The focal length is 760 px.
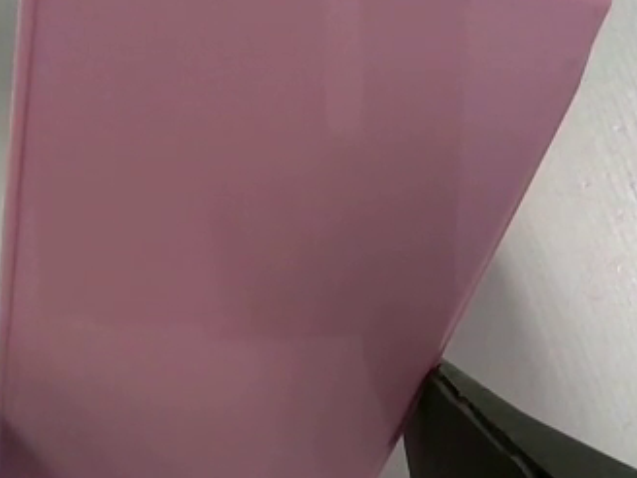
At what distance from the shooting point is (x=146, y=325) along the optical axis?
115mm

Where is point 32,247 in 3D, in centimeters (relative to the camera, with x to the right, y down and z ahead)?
(-4.1, 0.1, 10.6)

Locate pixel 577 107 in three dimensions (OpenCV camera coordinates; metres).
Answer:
(0.094, -0.048, 0.292)

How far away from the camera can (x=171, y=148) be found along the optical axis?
100 millimetres

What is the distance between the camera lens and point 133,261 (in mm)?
109

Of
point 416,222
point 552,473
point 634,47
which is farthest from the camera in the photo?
point 634,47

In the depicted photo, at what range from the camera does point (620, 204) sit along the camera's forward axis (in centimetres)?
28.1

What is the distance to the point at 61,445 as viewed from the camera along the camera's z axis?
12.4 centimetres

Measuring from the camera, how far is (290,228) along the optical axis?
0.363 ft

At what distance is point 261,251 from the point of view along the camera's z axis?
112mm

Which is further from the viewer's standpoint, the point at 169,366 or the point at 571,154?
the point at 571,154

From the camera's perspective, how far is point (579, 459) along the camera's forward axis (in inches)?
3.69

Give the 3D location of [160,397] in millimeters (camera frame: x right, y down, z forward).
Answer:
(-26, 26, 123)

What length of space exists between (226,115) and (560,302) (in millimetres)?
212

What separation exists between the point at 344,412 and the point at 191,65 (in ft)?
0.217

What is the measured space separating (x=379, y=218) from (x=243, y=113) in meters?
0.026

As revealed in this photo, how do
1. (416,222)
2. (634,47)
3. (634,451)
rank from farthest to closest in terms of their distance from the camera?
(634,47) > (634,451) > (416,222)

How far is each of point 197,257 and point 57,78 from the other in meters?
0.032

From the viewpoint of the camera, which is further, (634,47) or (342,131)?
(634,47)

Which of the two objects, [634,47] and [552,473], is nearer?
[552,473]

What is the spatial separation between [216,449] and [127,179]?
5.3 centimetres

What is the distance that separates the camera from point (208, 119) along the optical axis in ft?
0.325
